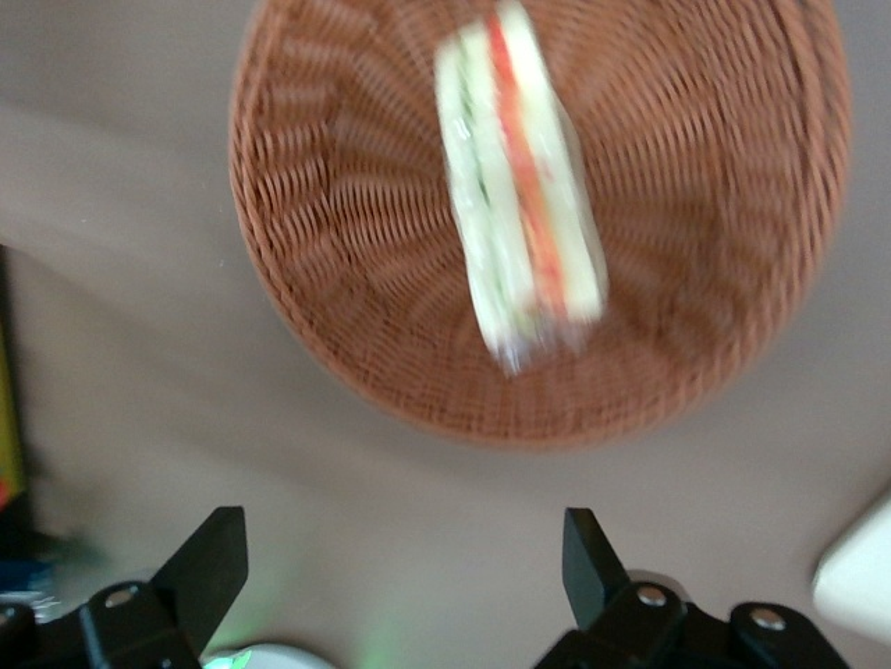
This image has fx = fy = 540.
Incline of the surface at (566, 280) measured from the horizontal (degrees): 35 degrees
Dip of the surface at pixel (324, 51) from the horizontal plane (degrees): 56 degrees
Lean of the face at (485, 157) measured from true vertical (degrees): 51 degrees
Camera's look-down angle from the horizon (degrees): 61 degrees
